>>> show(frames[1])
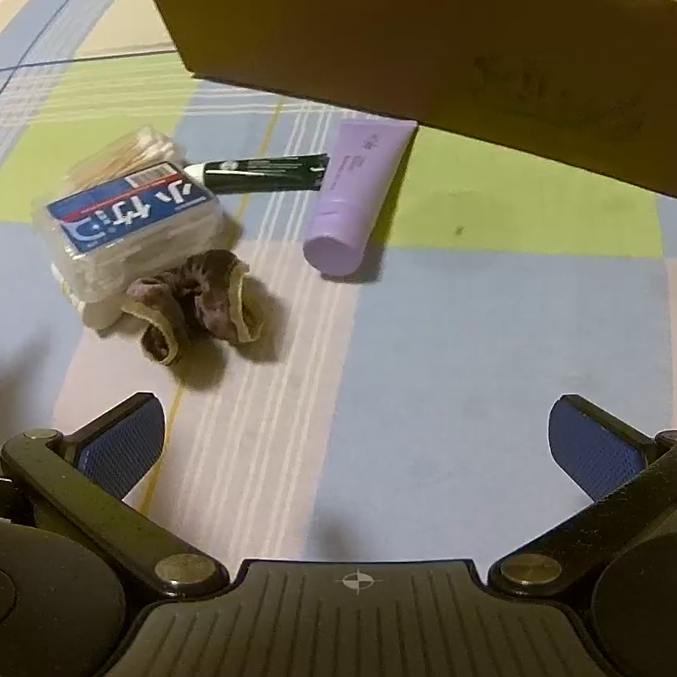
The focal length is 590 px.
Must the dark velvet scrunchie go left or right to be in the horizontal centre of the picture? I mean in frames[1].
right
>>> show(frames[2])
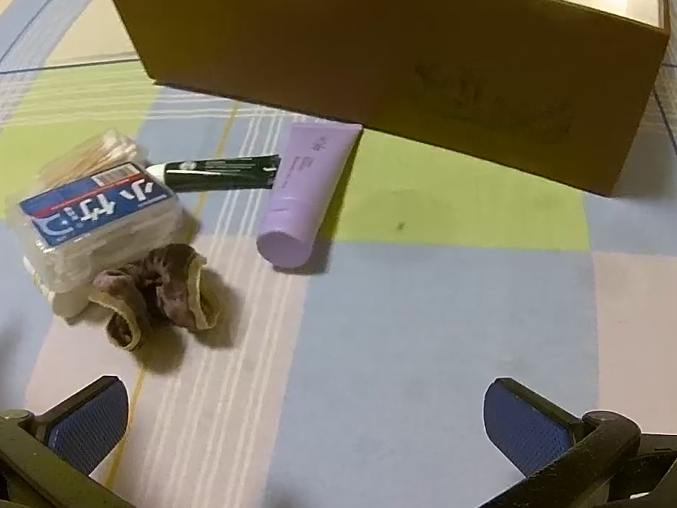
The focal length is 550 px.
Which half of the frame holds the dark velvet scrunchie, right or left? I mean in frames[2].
left
